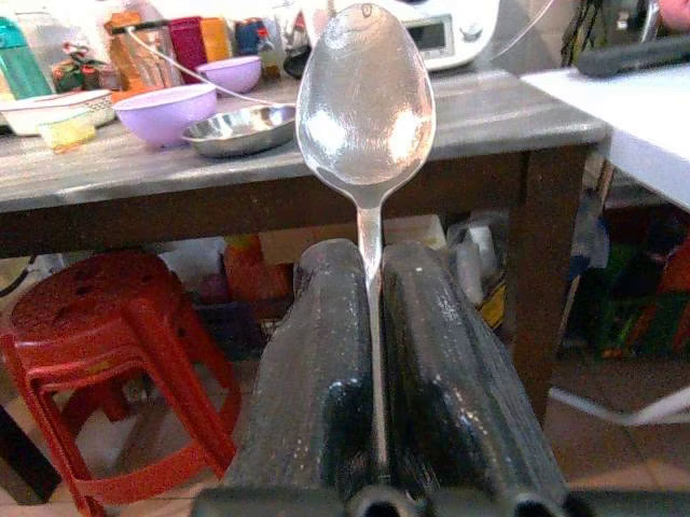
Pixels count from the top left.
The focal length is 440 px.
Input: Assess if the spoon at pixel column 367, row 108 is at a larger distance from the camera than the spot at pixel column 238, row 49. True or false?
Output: false
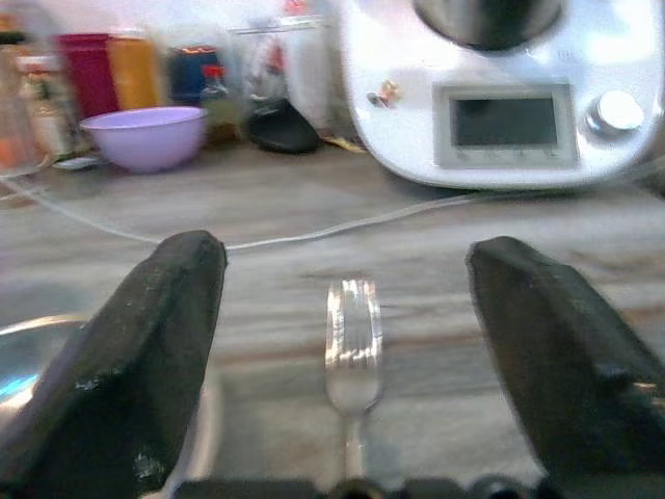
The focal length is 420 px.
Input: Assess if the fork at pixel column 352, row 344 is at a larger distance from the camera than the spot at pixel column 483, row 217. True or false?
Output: false
